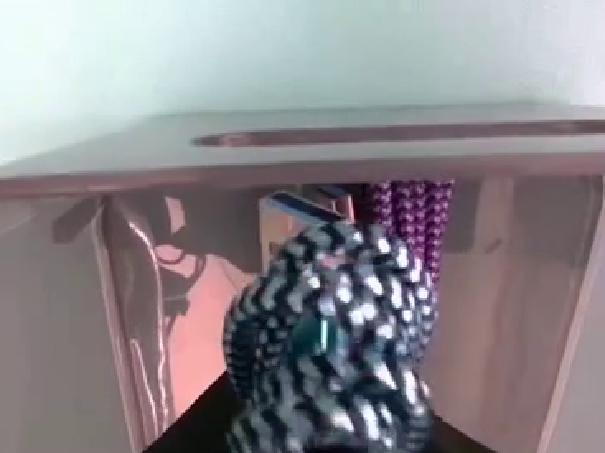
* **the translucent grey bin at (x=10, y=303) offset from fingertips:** 7 cm left, 1 cm up, 3 cm forward
